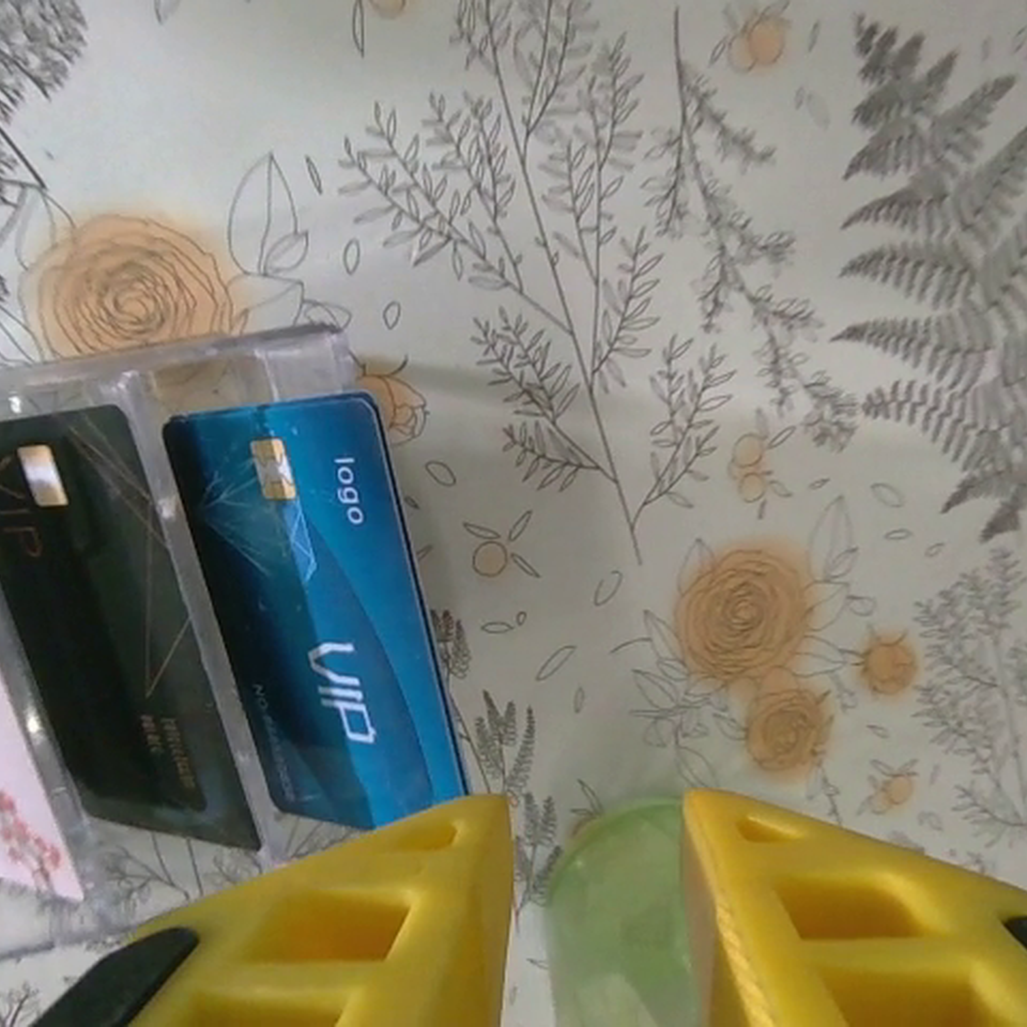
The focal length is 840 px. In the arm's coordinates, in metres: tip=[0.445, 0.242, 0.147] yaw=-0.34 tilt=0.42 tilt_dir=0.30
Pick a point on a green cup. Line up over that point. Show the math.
Green cup: at (615, 921)
Going straight down, the gripper lands at: (421, 564)
Gap right in the picture ≈ 0.050 m
Gap up in the picture ≈ -0.112 m
Picture right, in the arm's axes = (cos(yaw), sin(yaw)) = (cos(-0.34), sin(-0.34)) = (0.943, -0.333)
Picture up, in the arm's axes = (-sin(yaw), cos(yaw)) = (0.333, 0.943)
Move = gap right × picture right + gap up × picture up = 0.050 × (0.943, -0.333) + (-0.112) × (0.333, 0.943) = (0.010, -0.122) m
Goal = tip + move = (0.445, 0.242) + (0.010, -0.122) = (0.455, 0.120) m
Distance to move = √(0.010² + (-0.122)²) = 0.122 m
Lined up to begin with (within 0.02 m)? 0.122 ≥ 0.02, so no
